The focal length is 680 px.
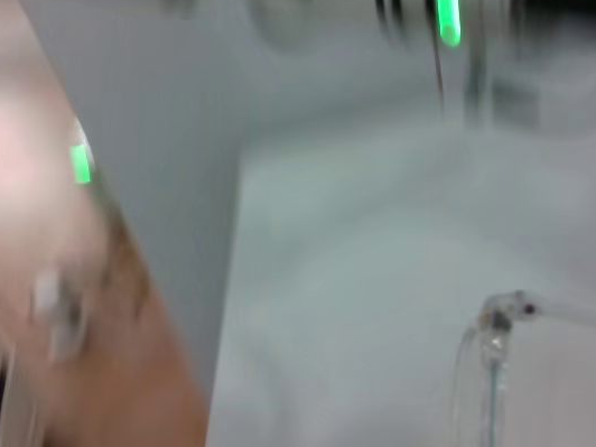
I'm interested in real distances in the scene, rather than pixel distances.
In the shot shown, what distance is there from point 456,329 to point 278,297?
134 mm

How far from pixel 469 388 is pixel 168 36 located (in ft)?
1.46

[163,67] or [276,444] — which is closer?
[276,444]

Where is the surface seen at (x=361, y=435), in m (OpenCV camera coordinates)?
(0.036, 0.121, 0.389)

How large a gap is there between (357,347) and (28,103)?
9.099 feet

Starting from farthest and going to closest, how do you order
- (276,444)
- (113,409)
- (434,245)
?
(113,409) → (434,245) → (276,444)

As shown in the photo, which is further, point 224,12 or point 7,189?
point 7,189

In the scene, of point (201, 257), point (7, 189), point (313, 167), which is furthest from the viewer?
point (7, 189)

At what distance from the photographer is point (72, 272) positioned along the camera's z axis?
73.96 inches

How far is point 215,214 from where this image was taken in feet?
2.61

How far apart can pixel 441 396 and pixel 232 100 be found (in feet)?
1.36

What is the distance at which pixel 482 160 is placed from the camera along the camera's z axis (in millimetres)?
590

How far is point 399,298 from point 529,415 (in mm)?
125

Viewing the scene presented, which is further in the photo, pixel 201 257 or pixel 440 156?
pixel 201 257

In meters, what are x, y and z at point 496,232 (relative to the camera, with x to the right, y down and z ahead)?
(0.148, 0.007, 0.511)

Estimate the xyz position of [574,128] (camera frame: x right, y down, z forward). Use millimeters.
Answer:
(240, -83, 597)

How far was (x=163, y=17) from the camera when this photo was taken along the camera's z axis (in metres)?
0.65

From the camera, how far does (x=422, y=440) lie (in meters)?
0.38

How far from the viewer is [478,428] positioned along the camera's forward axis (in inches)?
14.82

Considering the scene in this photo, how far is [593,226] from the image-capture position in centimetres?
49.2

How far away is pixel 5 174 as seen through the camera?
7.922 ft

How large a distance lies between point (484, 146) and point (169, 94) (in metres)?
0.32

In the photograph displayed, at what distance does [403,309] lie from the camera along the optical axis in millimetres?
465
